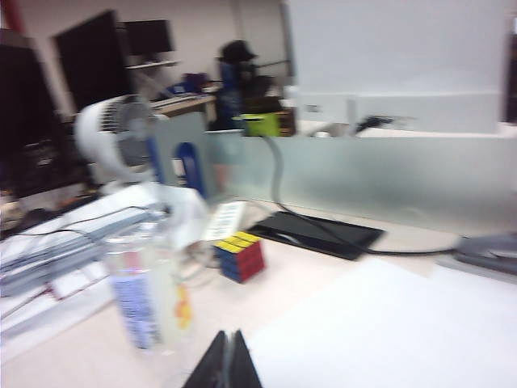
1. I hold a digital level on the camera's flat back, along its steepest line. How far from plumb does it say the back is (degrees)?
21
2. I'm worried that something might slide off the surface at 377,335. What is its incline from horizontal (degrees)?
2
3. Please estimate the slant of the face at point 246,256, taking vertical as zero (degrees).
2
